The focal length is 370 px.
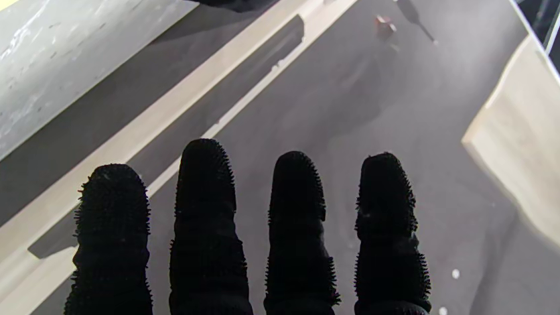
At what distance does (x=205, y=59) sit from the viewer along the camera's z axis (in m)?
0.62

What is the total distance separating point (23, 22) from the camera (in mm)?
303

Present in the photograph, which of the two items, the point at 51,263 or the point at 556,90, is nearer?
the point at 51,263

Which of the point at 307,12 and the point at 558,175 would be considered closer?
the point at 307,12

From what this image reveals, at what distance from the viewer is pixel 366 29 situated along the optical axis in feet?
2.60

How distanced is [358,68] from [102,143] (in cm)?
51.0

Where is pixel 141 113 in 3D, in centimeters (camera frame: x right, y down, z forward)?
(-20.8, -6.6, 56.8)

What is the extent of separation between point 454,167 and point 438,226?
0.16m

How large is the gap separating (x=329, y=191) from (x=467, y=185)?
1.341 feet

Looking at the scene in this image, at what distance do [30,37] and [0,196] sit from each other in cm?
25.2

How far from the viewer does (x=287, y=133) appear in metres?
0.68

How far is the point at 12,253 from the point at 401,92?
74.9 cm

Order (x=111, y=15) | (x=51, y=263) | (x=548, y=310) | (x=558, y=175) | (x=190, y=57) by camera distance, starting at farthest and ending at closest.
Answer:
1. (x=558, y=175)
2. (x=548, y=310)
3. (x=190, y=57)
4. (x=51, y=263)
5. (x=111, y=15)

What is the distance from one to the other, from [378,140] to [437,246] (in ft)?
0.92

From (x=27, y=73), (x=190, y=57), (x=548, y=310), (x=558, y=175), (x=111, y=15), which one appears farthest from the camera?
(x=558, y=175)

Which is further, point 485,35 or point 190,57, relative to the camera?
point 485,35

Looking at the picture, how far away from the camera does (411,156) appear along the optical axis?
0.81 metres

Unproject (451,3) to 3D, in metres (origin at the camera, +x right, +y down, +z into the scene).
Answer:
(0.455, -0.405, 0.938)

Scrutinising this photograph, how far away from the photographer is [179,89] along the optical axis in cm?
59.8

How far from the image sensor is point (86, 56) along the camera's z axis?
1.460ft

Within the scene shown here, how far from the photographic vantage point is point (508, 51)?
1.03 m

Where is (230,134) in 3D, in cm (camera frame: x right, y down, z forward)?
(-8.2, -3.9, 62.8)

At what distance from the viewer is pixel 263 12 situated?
0.68m
